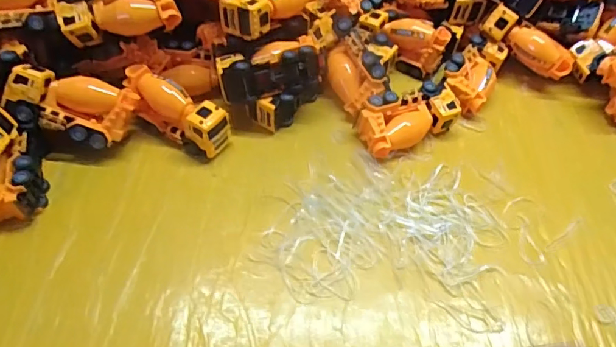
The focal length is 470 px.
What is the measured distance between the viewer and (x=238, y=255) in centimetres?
38.7

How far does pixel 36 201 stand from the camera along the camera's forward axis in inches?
15.77

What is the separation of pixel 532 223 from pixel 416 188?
108mm

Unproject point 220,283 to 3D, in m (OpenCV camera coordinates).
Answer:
(-0.069, 0.086, 0.372)

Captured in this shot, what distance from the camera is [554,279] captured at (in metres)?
0.394

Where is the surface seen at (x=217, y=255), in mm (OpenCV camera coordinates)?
(-74, 67, 385)

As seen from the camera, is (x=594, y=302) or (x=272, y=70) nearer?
(x=594, y=302)

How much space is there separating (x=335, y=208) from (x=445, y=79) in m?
0.197

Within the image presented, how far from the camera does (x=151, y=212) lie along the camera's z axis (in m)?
0.409

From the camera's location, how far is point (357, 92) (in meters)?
0.483

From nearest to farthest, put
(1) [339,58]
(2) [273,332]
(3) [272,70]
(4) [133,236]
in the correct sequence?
(2) [273,332] → (4) [133,236] → (3) [272,70] → (1) [339,58]

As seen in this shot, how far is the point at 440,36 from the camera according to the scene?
0.518 m

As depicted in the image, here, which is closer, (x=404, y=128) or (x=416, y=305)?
(x=416, y=305)

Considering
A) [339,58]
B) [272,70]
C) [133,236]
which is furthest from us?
[339,58]

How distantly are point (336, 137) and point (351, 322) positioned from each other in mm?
190

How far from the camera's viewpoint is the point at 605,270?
403mm

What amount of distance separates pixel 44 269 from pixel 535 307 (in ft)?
1.280

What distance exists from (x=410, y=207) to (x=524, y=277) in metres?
0.109

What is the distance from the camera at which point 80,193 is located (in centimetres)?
42.2

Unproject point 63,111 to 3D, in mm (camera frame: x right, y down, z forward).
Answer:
(-218, -56, 423)

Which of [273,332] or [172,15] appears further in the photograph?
[172,15]

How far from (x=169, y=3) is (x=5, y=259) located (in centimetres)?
25.5

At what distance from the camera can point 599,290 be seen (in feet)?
1.283
